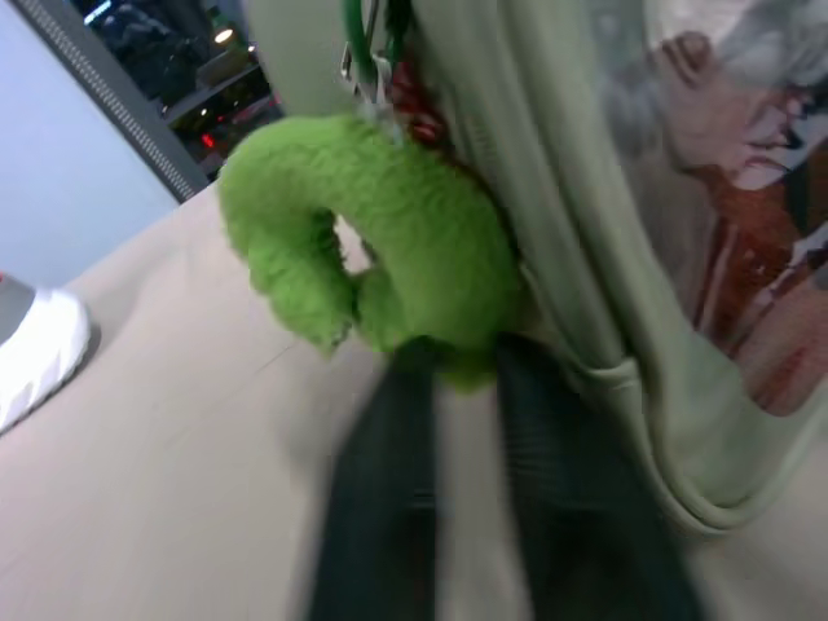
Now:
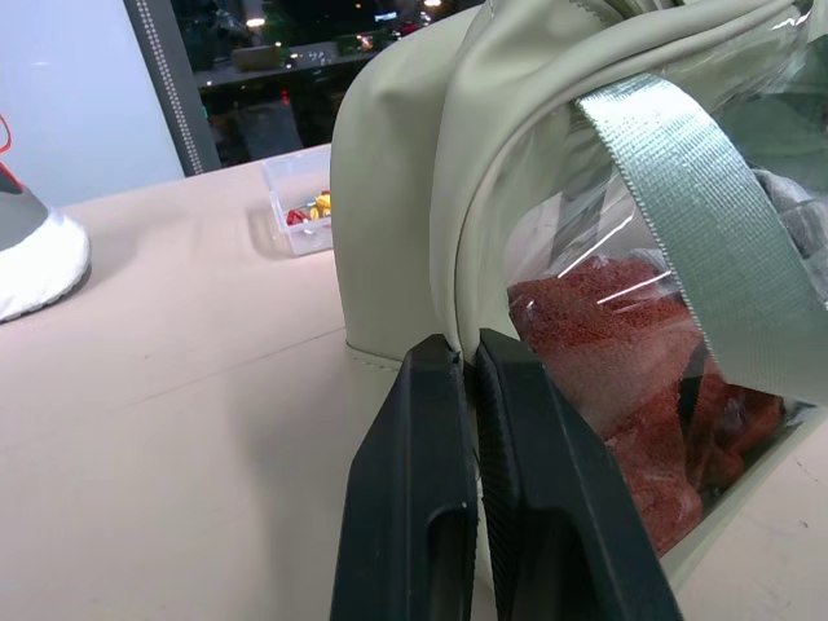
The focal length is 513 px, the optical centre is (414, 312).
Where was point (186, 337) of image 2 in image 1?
[199, 371]
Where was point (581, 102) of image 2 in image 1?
out of view
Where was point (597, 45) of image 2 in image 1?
out of view
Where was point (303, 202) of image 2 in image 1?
hidden
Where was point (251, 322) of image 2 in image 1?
[257, 336]
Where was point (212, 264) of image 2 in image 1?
[210, 289]
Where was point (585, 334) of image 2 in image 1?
hidden
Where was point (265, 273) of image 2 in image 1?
hidden
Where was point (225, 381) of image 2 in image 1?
[243, 406]
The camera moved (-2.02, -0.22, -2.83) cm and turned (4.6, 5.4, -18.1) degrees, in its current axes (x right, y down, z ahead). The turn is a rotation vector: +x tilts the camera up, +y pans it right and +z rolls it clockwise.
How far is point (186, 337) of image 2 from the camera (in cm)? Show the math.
In image 1: (199, 371)
Lens distortion: small
Without the rotation = (199, 371) rotated by (-4.6, -5.4, 18.1) degrees = (124, 334)
Disparity in x = 124 - 186 = -62 px
Pixels from centre = 124 - 414 = -290 px
Depth = (focal length · move right - pixels from centre · move ahead) / disparity = (513 · (-2.02) - (-290) · (-2.83)) / (-62) = (-1036.26 - 820.7) / (-62) = -1856.96 / (-62) = 30.0 cm
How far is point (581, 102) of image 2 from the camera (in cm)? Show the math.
In image 1: out of view, so can't triangulate
Depth by eye ≈ 9.3 cm
